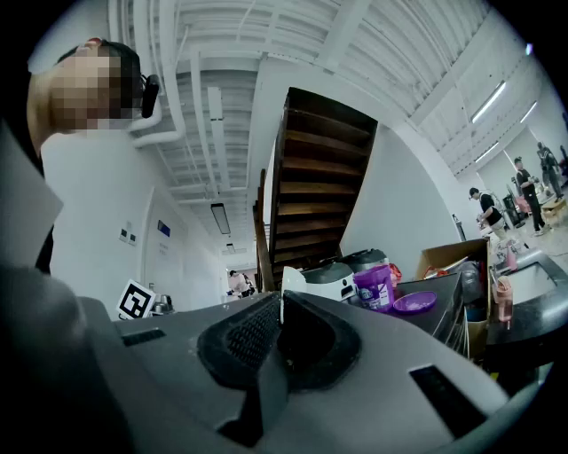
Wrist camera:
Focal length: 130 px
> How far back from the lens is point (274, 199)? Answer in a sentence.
In camera coordinates, point (274, 199) has a depth of 1.49 metres.
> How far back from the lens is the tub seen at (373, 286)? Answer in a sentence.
In camera coordinates, the tub seen at (373, 286) has a depth of 0.42 metres.
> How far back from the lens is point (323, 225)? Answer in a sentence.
In camera coordinates, point (323, 225) has a depth of 1.97 metres.
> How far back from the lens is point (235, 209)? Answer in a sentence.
In camera coordinates, point (235, 209) has a depth of 2.77 metres.
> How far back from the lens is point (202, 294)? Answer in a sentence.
In camera coordinates, point (202, 294) has a depth of 2.31 metres.
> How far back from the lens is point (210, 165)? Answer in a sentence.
In camera coordinates, point (210, 165) has a depth of 1.30 metres.
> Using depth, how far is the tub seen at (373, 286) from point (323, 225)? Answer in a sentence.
The distance from the tub seen at (373, 286) to point (323, 225) is 1.59 metres.
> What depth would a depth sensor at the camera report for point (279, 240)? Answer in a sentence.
The range from the camera to point (279, 240) is 1.93 metres.
